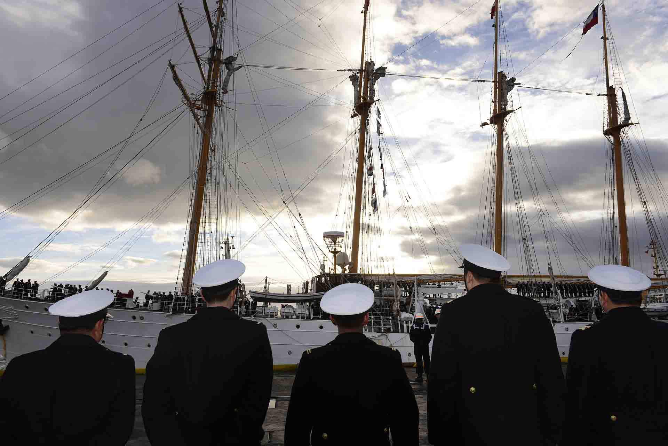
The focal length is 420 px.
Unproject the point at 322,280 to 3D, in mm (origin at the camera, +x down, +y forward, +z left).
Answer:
(3957, 28625, 803)

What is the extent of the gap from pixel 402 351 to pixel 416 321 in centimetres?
812

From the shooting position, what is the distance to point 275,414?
8227mm

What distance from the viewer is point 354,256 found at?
3009 centimetres

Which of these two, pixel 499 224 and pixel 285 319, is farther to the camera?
pixel 499 224

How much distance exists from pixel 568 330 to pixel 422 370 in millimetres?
16652

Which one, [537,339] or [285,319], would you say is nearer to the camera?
[537,339]

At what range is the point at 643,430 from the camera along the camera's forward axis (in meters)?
3.07

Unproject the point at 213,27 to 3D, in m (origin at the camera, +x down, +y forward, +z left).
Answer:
(-14.09, 29.92, 8.69)

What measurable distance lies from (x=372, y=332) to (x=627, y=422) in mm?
19389

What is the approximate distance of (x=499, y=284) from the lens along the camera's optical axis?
3.11 m

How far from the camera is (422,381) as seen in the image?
14102mm

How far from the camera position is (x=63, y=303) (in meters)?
3.35

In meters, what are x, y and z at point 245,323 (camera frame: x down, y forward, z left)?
(0.79, 3.28, 0.70)

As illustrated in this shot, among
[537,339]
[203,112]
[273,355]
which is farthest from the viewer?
[203,112]

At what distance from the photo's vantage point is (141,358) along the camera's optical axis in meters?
19.8

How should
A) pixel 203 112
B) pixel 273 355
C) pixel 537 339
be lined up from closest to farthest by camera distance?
1. pixel 537 339
2. pixel 273 355
3. pixel 203 112

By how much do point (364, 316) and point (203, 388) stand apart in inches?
51.0

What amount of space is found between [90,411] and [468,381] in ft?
8.85

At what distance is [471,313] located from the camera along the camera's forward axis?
3.13 metres

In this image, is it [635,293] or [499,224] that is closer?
[635,293]

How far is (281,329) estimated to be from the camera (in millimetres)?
21062

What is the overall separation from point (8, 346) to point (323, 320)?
1634cm
